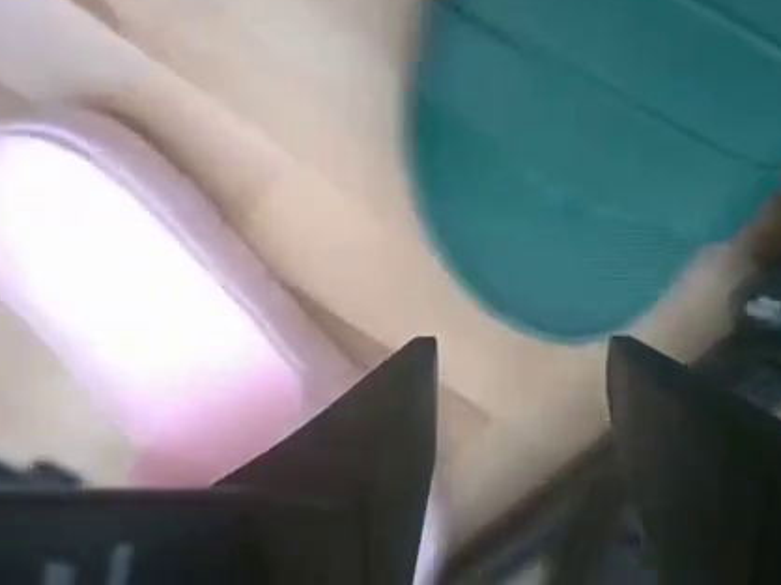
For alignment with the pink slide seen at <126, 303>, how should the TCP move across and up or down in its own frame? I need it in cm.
Left by 12.5 centimeters, down by 2.9 centimeters

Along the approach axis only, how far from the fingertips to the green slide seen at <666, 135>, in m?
About 0.070 meters

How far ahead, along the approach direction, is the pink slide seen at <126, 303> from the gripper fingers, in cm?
About 8.3 centimeters

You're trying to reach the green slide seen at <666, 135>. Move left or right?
Right

